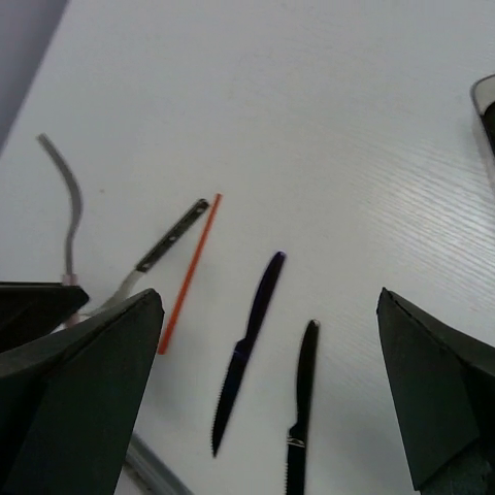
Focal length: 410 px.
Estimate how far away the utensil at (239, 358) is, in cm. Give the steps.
True size: about 20.4 cm
Endpoints: (211, 441), (277, 252)
Size in the image = sqrt((277 - 211)^2 + (441 - 252)^2) = 200 px
Depth = focal length * true size / size in the image = 410 * 20.4 / 200 = 41.8 cm
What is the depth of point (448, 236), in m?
0.34
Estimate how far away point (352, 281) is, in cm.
37.0
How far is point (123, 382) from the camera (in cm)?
11.3
